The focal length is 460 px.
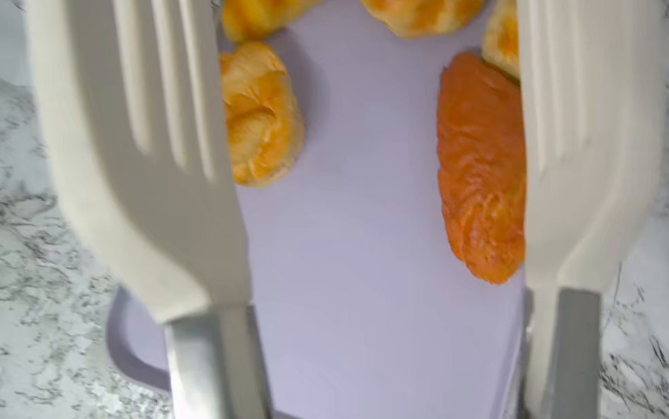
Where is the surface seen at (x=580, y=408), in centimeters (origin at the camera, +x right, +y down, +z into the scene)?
(3.3, 2.5, 5.8)

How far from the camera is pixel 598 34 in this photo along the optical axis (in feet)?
0.18

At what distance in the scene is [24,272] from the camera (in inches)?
14.56

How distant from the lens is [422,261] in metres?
0.31

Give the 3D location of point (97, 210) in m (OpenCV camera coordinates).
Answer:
(-0.025, 0.000, 0.056)

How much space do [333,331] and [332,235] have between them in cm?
6.1

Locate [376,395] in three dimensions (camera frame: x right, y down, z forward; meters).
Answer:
(0.030, 0.115, 0.307)

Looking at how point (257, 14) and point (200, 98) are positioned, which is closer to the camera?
point (200, 98)

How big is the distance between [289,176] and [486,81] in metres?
0.15

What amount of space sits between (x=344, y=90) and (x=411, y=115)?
54 mm

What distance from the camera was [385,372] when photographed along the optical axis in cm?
30.8

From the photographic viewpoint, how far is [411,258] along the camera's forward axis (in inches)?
12.41

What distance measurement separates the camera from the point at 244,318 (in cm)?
6.4

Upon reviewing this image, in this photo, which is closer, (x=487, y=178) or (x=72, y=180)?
(x=72, y=180)

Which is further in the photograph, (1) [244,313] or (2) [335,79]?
(2) [335,79]

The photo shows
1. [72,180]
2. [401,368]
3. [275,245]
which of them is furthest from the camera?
[275,245]

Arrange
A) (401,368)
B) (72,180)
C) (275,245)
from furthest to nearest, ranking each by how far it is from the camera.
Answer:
(275,245) → (401,368) → (72,180)

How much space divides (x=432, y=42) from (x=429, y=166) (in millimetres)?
90

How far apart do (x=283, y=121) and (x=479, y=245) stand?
144 mm

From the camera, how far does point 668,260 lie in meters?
0.28

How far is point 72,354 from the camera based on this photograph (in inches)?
13.94

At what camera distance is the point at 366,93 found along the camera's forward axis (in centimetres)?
33.9

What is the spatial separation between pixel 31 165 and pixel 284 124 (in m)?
0.21
